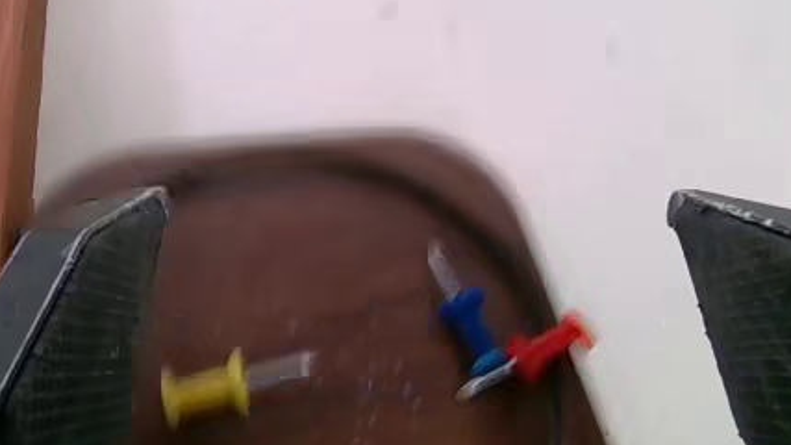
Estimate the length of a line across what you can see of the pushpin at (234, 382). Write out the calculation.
Real size ≈ 2.6 cm
Endpoints: (161, 396), (312, 369)
Size in pixels = √((312 − 161)² + (396 − 369)²) = 153 px
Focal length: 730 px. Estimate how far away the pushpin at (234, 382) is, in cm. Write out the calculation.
Distance from the camera = focal length × real size / size in pixels = 730 × 2.6 / 153 = 12.4 cm
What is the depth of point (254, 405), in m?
0.122
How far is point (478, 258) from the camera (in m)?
0.144
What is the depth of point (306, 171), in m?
0.150
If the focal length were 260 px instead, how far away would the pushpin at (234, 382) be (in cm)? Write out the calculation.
Distance from the camera = focal length × real size / size in pixels = 260 × 2.6 / 153 = 4.4 cm
